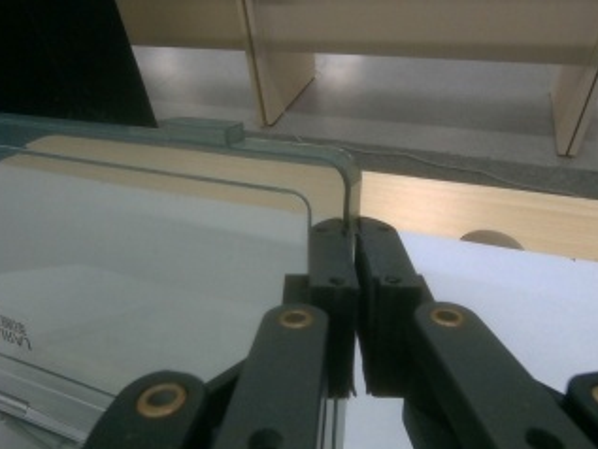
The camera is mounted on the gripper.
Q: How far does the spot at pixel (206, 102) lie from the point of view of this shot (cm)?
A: Around 210.9 cm.
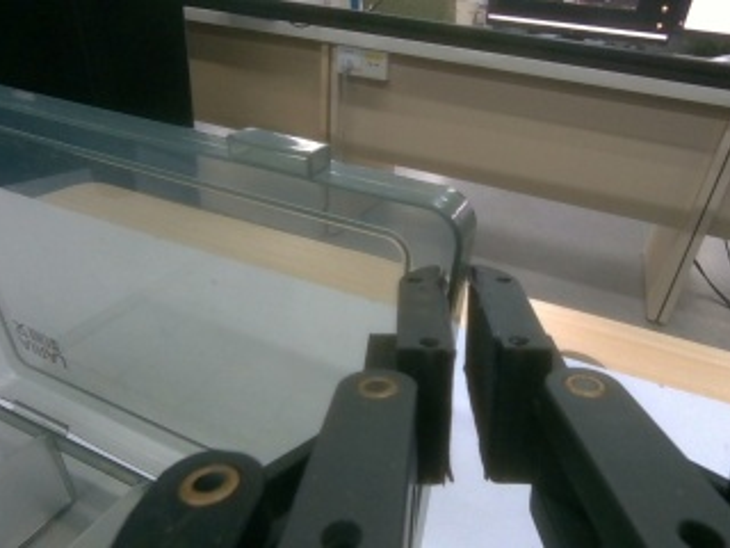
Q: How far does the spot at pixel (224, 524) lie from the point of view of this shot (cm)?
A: Around 5.2 cm.
